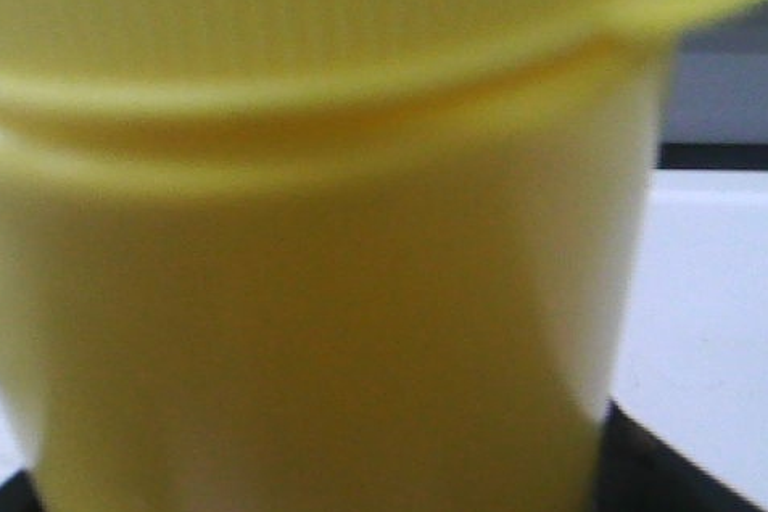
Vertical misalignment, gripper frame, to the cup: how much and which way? That's 4.8 cm up, gripper frame.
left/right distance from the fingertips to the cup Just about 0.9 cm left.
